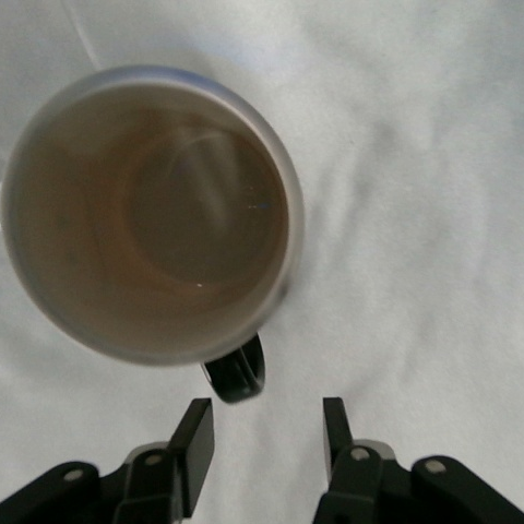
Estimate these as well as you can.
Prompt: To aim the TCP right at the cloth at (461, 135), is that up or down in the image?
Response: In the picture, up.

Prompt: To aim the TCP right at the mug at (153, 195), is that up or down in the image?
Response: In the picture, up.

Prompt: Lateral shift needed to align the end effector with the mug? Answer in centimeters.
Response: Best guess: 5.8 cm left.

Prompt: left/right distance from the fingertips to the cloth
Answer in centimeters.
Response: It's 9.7 cm right.

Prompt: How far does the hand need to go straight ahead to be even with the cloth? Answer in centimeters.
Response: About 6.5 cm along the axis.

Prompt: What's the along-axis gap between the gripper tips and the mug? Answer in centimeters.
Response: Still 5.5 cm.

